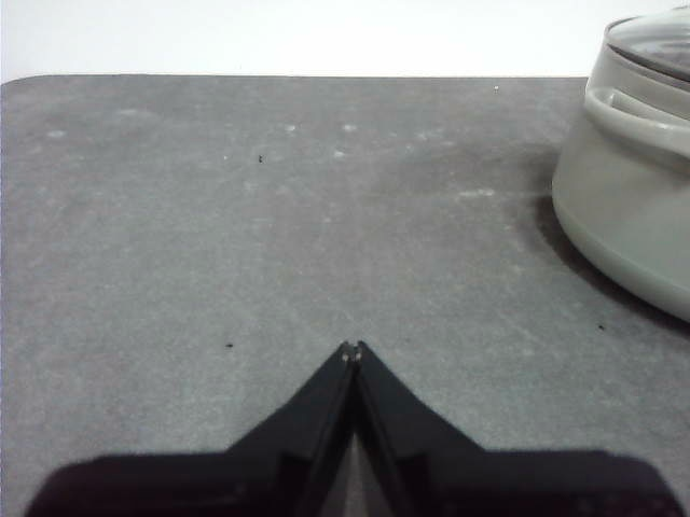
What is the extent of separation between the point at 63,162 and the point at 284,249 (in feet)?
0.845

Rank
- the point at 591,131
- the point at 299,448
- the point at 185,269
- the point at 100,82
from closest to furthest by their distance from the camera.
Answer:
the point at 299,448 < the point at 591,131 < the point at 185,269 < the point at 100,82

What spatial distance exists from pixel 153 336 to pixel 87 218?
0.505 ft

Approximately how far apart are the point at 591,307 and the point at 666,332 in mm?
42

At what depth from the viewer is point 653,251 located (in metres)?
0.271

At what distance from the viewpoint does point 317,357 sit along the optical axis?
269 mm

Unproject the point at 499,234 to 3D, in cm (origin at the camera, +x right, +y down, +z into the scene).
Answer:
(11.2, -1.9, 37.5)

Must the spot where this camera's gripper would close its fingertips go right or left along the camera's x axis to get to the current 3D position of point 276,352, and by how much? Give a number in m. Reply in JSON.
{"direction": "left", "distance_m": 0.042}

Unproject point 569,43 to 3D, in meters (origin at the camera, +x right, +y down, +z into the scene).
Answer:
(0.319, -0.318, 0.725)

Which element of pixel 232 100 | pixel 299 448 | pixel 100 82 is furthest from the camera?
pixel 100 82

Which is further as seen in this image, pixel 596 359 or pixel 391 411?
pixel 596 359

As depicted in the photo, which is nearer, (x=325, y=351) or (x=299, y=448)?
(x=299, y=448)

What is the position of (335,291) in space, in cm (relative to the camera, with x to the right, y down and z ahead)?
(-1.1, 2.1, 31.6)

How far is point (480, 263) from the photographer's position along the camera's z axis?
344 millimetres

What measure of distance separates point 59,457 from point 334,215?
0.243 meters

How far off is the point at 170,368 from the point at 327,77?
21.97 inches

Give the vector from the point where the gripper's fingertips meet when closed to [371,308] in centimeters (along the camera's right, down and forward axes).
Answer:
(1.1, 0.4, 17.0)

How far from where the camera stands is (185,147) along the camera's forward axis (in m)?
0.495

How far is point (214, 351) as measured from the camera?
0.271 metres

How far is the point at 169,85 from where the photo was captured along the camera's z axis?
65.5cm

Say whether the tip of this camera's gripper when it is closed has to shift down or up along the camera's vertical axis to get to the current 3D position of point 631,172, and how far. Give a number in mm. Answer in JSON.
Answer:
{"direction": "up", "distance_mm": 74}

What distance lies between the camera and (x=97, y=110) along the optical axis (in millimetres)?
573

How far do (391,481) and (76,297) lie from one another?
0.287 meters

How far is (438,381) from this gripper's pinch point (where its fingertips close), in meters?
0.138

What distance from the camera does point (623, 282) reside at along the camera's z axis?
30.0 centimetres

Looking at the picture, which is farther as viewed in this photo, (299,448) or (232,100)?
(232,100)

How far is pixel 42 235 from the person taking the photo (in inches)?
14.09
